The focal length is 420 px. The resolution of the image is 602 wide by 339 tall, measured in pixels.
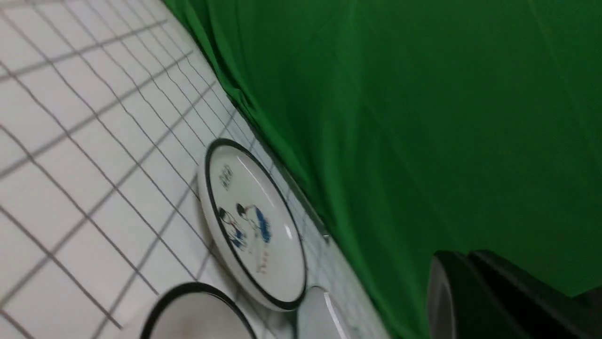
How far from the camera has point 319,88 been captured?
2.057 feet

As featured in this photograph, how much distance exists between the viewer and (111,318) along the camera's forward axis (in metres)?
0.244

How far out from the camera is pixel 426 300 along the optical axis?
793 millimetres

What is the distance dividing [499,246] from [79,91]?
2.174 ft

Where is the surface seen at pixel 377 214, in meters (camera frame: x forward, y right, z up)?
(0.719, 0.127, -0.067)

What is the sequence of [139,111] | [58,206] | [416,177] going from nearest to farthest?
[58,206] < [139,111] < [416,177]

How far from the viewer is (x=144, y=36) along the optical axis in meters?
0.462

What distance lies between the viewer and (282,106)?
0.638 metres

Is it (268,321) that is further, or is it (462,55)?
(462,55)

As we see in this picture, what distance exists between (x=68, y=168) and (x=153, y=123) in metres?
0.131

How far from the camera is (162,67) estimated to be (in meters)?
0.465

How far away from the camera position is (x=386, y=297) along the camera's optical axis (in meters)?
0.791

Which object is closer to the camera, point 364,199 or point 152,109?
point 152,109

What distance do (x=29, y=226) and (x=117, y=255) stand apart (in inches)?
2.37

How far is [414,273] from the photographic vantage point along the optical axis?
769 millimetres

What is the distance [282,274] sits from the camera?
0.470 meters

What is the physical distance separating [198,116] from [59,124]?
0.715 feet

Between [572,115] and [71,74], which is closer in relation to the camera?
[71,74]

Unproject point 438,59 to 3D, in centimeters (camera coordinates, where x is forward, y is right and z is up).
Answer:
(60.9, 19.4, 16.5)

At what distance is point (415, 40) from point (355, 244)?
1.145 ft

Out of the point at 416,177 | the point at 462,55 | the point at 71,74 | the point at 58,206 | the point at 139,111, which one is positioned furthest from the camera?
the point at 416,177

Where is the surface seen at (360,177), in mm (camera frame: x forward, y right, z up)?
(690, 96, -4)

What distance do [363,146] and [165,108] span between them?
0.336 meters
